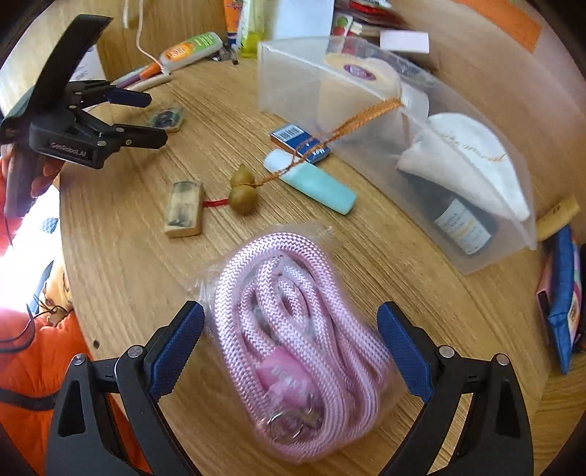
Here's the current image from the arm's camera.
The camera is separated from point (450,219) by 13.1 centimetres.
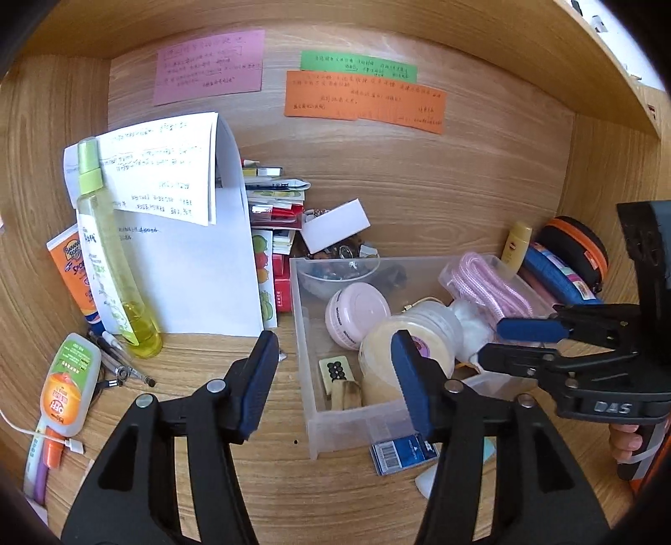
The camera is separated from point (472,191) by 34.4 centimetres.
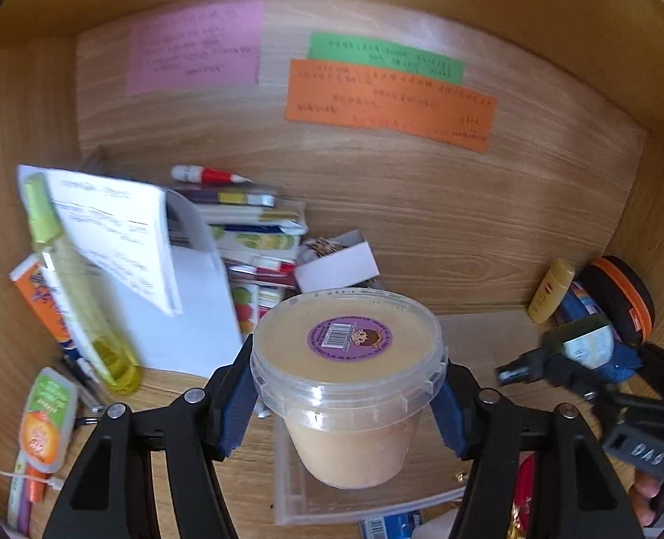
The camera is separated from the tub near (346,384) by 7.3 centimetres.
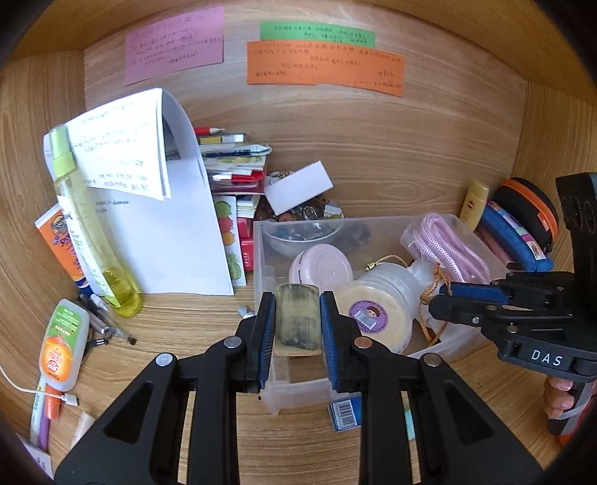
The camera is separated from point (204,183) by 16.5 centimetres.
